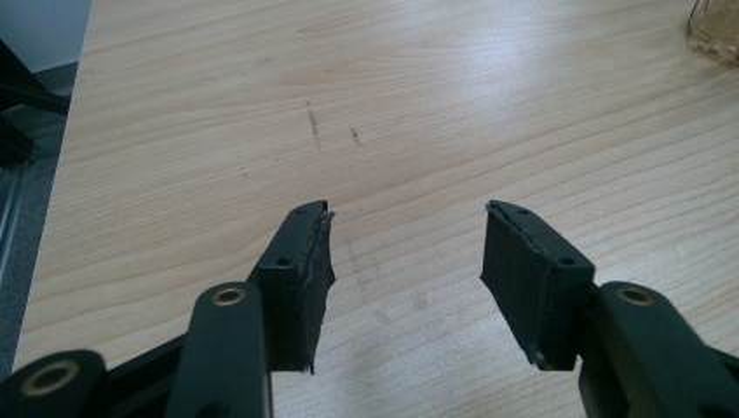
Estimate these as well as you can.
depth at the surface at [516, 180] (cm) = 18.5
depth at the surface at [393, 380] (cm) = 14.0
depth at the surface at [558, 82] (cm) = 22.0
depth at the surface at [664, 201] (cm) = 17.1
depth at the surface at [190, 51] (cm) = 27.4
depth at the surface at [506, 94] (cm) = 21.9
